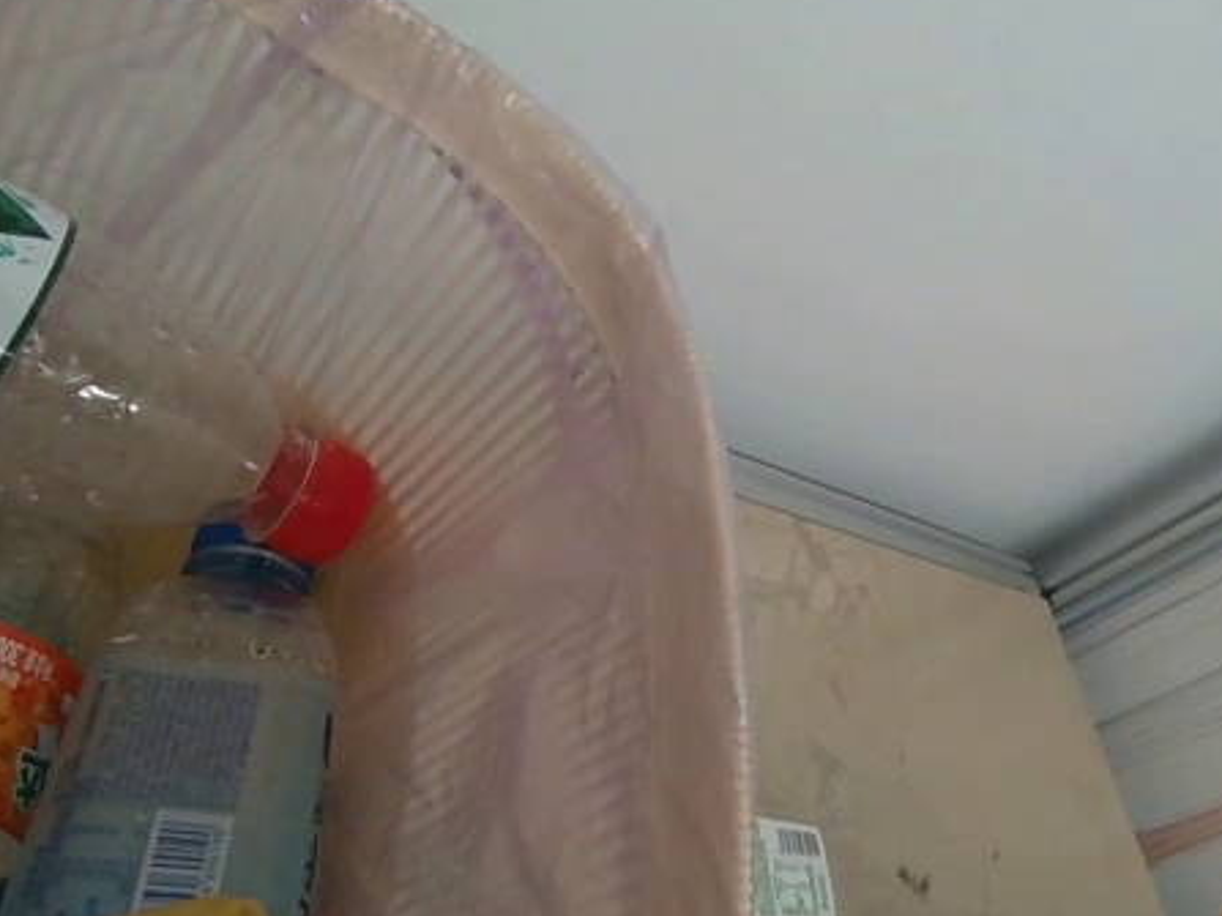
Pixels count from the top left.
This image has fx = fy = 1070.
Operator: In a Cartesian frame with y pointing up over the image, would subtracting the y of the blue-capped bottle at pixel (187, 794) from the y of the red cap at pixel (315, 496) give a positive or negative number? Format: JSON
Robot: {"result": "positive"}
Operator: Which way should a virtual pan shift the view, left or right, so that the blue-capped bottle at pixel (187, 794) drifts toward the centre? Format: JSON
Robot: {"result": "left"}
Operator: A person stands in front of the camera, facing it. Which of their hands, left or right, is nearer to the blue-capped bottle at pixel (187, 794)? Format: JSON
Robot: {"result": "right"}
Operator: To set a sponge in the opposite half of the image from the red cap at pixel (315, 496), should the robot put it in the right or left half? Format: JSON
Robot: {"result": "right"}
